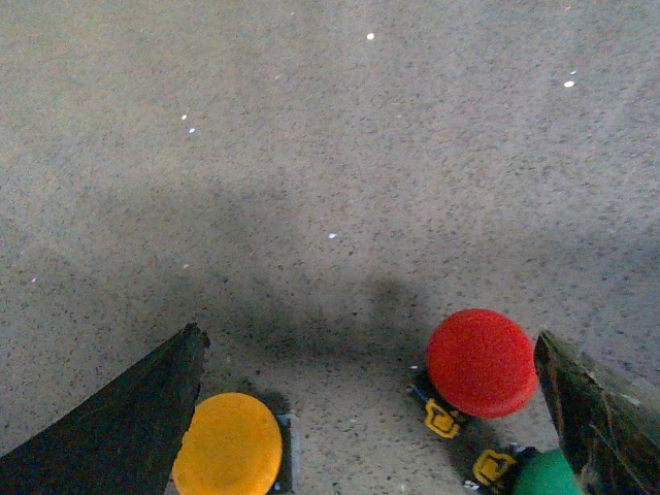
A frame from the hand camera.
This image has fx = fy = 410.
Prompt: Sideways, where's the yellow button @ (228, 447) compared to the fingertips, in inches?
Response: That's 1.7 in left.

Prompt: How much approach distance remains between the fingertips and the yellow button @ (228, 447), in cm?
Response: It's 0.8 cm.

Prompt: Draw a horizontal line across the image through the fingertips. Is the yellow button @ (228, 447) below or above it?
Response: In the image, the yellow button @ (228, 447) is below the fingertips.

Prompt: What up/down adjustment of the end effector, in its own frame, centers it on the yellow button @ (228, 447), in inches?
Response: Shift 2.1 in down.

